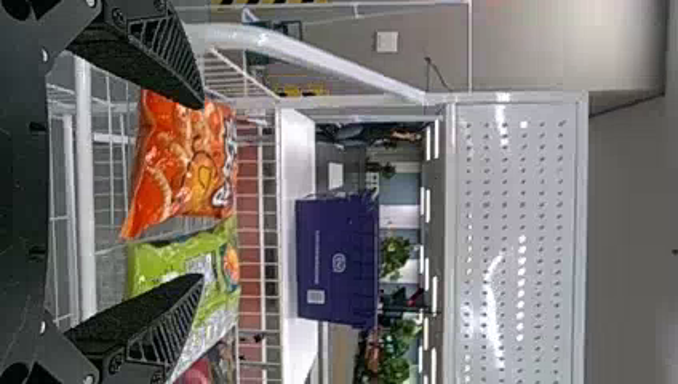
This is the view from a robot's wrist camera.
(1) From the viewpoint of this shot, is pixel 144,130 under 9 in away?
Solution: No.
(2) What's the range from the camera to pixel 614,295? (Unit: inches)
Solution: Pixel 614,295 sits about 88.4 in away.
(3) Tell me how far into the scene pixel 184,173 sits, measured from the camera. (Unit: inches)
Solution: 13.1 in from the camera.
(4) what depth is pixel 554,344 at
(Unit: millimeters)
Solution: Around 489 mm.
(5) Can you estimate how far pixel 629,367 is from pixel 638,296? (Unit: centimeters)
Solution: About 45.9 cm.
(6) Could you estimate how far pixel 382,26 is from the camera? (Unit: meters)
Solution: I'd estimate 2.088 m.
